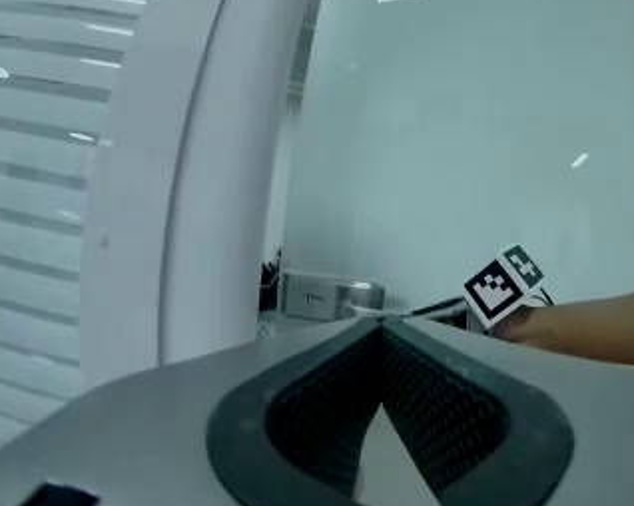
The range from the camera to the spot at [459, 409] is 7.1 centimeters.
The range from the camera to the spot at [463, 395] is 7.1 centimeters.
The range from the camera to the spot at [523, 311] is 31.0 centimeters.
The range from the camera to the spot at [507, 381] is 6.6 centimeters.
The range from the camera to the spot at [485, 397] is 6.4 centimeters.
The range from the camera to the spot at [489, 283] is 32.2 centimeters.
